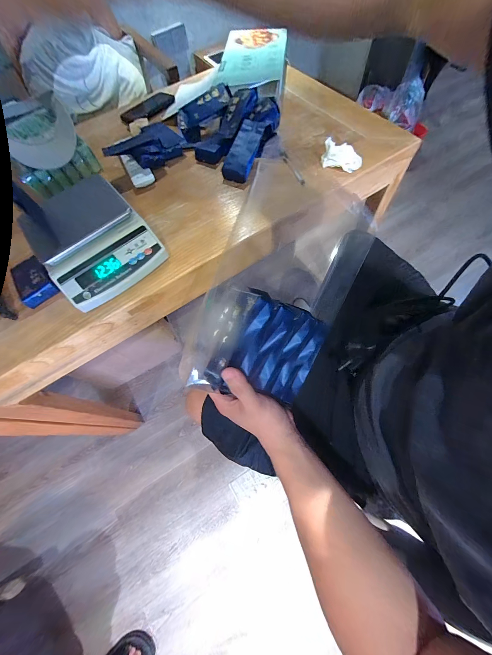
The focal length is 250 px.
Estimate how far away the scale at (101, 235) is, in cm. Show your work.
Opposite edges: (59, 192), (123, 292)
Physical size ≈ 22.3 cm
Apparent size = √((123 - 59)² + (292 - 192)²) = 119 px
Distance from the camera = focal length · physical size / apparent size = 250 · 22.3 / 119 = 46.8 cm
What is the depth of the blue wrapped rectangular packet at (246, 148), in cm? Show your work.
Opposite edges: (256, 121), (231, 182)
Physical size ≈ 15.0 cm
Apparent size = √((256 - 231)² + (182 - 121)²) = 66 px
Distance from the camera = focal length · physical size / apparent size = 250 · 15.0 / 66 = 56.8 cm
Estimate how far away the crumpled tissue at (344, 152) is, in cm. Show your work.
Opposite edges: (321, 155), (362, 164)
Physical size ≈ 9.4 cm
Apparent size = √((362 - 321)² + (164 - 155)²) = 42 px
Distance from the camera = focal length · physical size / apparent size = 250 · 9.4 / 42 = 56.0 cm
